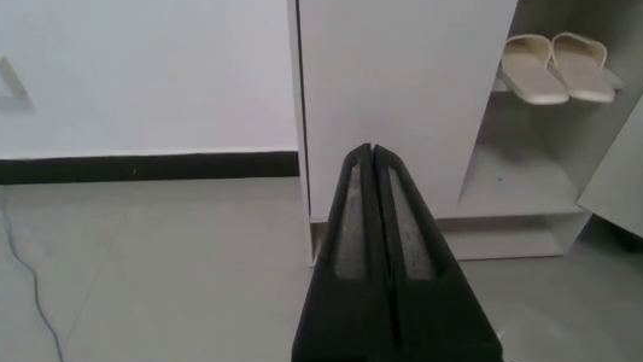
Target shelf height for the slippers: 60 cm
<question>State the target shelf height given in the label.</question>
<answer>60 cm</answer>
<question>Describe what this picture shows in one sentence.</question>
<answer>A dark gripper points toward a white cabinet with a pair of pale slippers on an open shelf, standing on a grey floor beside a white wall.</answer>
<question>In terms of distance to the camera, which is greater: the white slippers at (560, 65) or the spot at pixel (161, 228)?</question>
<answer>spot at pixel (161, 228)</answer>
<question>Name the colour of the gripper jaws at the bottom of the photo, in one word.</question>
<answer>Black</answer>
